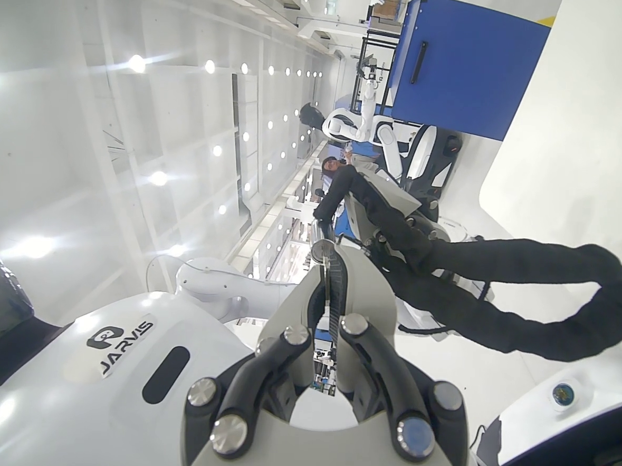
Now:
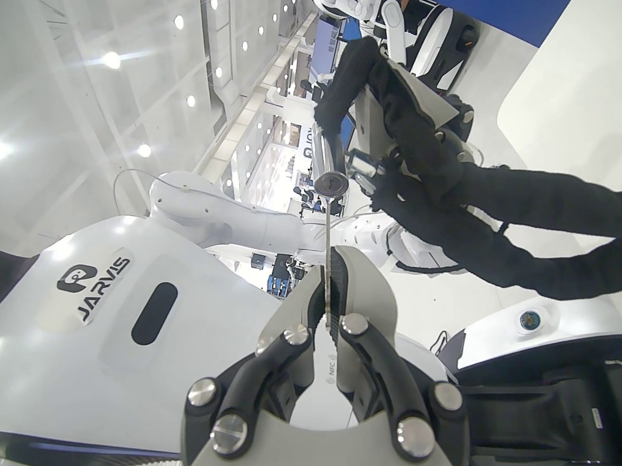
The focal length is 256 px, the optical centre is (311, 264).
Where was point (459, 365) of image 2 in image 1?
[500, 461]
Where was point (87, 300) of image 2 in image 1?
[110, 356]
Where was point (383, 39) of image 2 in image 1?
[381, 154]
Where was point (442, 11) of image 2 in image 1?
[427, 128]
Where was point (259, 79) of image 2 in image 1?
[281, 190]
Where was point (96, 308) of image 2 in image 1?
[116, 363]
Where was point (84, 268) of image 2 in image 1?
[113, 329]
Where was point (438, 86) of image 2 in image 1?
[433, 184]
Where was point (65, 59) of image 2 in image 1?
[119, 176]
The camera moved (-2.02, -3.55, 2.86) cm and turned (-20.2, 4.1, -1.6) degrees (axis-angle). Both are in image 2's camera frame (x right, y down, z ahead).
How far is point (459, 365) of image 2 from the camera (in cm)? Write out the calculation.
Same point in image 1: (500, 461)
Lens distortion: too large to triangulate
Depth by eye ≈ 75.6 cm
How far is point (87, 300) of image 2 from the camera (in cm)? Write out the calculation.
Same point in image 1: (110, 356)
Lens distortion: too large to triangulate
Depth by eye ≈ 23.2 cm
